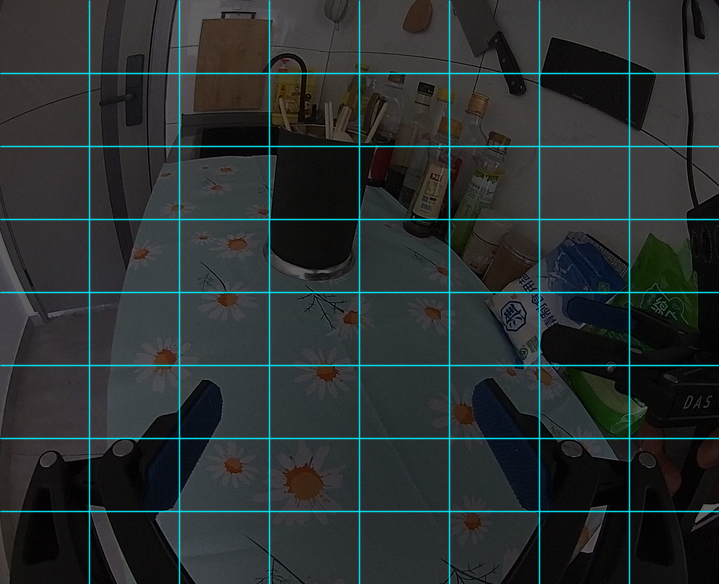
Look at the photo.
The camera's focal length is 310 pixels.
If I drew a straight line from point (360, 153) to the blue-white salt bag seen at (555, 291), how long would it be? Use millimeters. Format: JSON {"estimate_mm": 277}
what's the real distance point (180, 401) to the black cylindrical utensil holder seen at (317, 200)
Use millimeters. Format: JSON {"estimate_mm": 231}
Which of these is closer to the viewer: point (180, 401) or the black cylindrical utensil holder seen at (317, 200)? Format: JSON {"estimate": "point (180, 401)"}
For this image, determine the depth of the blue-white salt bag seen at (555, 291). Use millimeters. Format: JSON {"estimate_mm": 328}
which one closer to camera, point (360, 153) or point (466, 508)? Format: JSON {"estimate": "point (466, 508)"}
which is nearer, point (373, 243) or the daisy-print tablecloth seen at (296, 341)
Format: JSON {"estimate": "daisy-print tablecloth seen at (296, 341)"}
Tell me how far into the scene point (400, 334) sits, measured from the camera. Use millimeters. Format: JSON {"estimate_mm": 326}
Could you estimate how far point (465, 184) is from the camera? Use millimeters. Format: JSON {"estimate_mm": 464}
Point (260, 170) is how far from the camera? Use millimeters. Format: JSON {"estimate_mm": 610}
